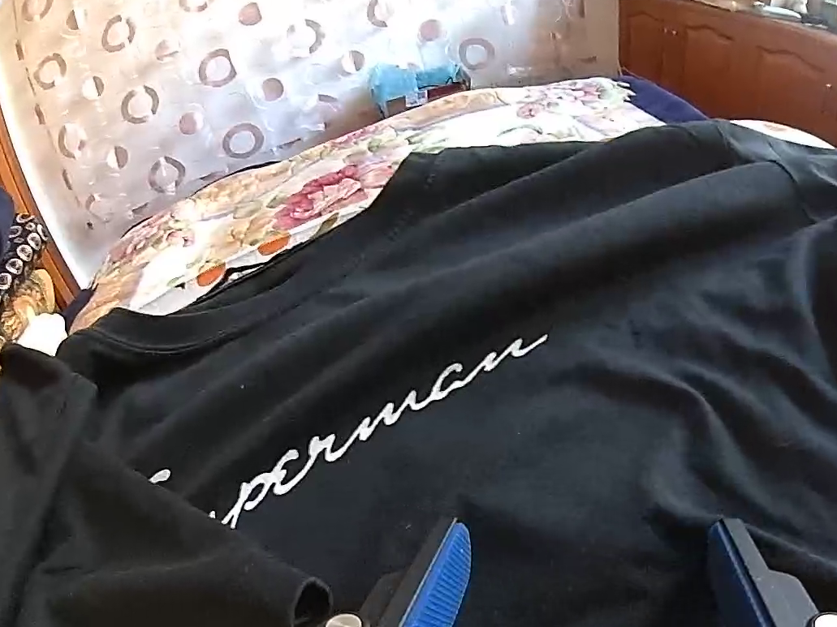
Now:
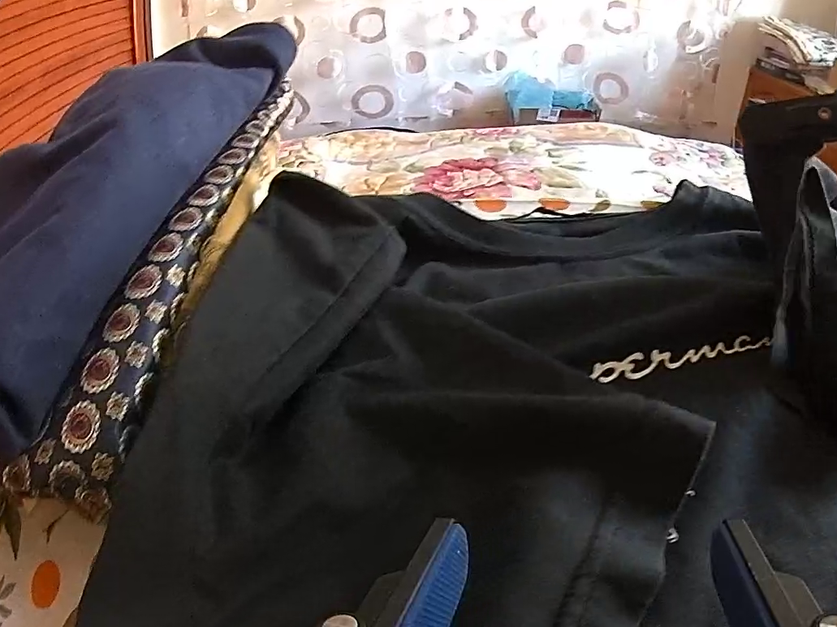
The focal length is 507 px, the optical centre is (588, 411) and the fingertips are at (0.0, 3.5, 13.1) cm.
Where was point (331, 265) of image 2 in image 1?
[30, 444]
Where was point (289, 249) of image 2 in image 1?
[10, 432]
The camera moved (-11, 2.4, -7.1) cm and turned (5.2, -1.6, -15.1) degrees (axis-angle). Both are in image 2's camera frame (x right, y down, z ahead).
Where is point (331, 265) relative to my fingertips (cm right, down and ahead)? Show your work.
Match in image 1: (30, 444)
Lens distortion: too large to triangulate
Estimated depth ≈ 17.9 cm
Right of the camera ≈ -10.4 cm
Down from the camera ≈ -5.9 cm
Offset = (right, down, depth) − fingertips = (-10.4, -5.9, 17.9) − (0.0, 3.5, 13.1) = (-10.4, -9.4, 4.8) cm
Between the fingers? no
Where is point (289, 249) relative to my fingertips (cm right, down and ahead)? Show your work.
Match in image 1: (10, 432)
Lens distortion: too large to triangulate
Estimated depth ≈ 17.9 cm
Right of the camera ≈ -12.6 cm
Down from the camera ≈ -6.9 cm
Offset = (right, down, depth) − fingertips = (-12.6, -6.9, 17.9) − (0.0, 3.5, 13.1) = (-12.6, -10.4, 4.8) cm
Between the fingers? no
